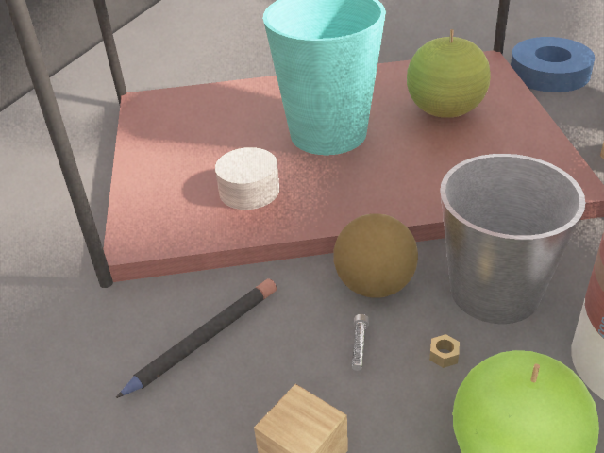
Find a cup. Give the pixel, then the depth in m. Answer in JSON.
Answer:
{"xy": [508, 207], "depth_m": 0.447}

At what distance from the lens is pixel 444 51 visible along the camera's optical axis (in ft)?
1.798

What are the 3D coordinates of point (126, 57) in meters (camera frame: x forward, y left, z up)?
(0.737, 0.181, 0.175)

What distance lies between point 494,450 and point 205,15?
2.049 feet

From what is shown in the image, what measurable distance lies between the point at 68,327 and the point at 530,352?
27.8 cm

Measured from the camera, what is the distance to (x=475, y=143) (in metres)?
0.554

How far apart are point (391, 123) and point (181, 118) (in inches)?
6.97

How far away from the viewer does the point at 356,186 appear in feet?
1.709

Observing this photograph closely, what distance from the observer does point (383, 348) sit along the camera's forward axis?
0.422m

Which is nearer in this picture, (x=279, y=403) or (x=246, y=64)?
(x=279, y=403)

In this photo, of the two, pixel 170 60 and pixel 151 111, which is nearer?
pixel 151 111

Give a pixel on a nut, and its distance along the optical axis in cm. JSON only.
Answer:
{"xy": [444, 357], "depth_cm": 40.4}

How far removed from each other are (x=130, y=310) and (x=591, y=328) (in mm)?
275

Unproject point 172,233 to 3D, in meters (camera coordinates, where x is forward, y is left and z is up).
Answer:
(0.491, 0.089, -0.005)

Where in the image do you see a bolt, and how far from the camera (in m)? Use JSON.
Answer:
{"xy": [359, 340], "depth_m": 0.419}

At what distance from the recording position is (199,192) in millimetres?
525

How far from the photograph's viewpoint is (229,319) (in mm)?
438

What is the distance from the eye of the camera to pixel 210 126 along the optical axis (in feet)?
1.951

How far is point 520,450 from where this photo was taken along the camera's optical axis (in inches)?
12.33
